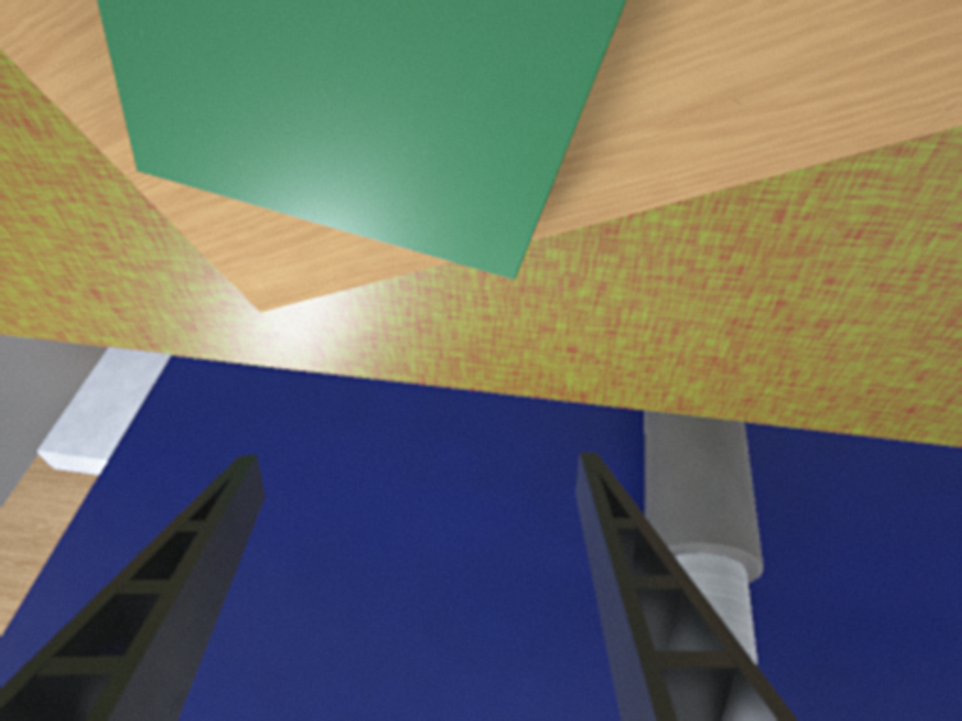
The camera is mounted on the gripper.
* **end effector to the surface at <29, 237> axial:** 258 mm.
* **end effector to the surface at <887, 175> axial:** 159 mm.
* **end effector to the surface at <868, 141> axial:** 155 mm.
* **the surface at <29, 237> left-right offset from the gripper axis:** 242 mm left.
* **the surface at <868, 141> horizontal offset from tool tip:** 162 mm right.
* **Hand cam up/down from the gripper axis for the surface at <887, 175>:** Up.
